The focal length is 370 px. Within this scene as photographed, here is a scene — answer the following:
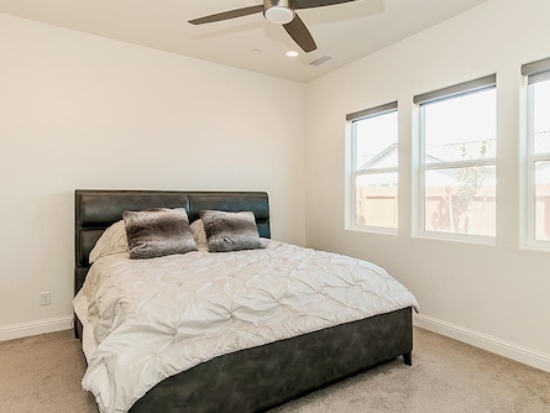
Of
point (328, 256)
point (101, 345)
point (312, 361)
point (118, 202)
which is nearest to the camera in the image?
point (101, 345)

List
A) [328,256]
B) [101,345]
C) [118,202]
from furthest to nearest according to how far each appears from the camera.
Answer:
[118,202] → [328,256] → [101,345]

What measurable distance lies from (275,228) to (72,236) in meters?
2.23

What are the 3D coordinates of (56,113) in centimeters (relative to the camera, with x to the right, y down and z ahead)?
(-201, -87, 362)

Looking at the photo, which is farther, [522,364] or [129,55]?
[129,55]

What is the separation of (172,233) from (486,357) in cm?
274

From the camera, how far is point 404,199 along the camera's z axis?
140 inches

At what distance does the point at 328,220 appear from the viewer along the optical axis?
463 cm

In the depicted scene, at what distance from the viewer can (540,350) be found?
98.3 inches

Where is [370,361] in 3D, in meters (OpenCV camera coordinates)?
(0.65, 1.04, 2.45)

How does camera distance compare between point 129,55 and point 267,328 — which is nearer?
point 267,328

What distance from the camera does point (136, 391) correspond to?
66.1 inches

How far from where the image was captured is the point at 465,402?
2134 mm

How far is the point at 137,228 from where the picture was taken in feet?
10.6

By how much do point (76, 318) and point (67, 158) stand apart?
1.46m

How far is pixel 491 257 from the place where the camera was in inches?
111

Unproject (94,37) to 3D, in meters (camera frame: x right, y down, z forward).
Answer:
(-1.74, -1.64, 3.74)

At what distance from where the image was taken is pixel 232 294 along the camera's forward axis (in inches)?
80.9

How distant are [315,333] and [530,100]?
2.35 meters

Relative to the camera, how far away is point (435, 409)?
2.08 meters

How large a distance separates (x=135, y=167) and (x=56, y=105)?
33.9 inches

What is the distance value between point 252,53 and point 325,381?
3.29 metres
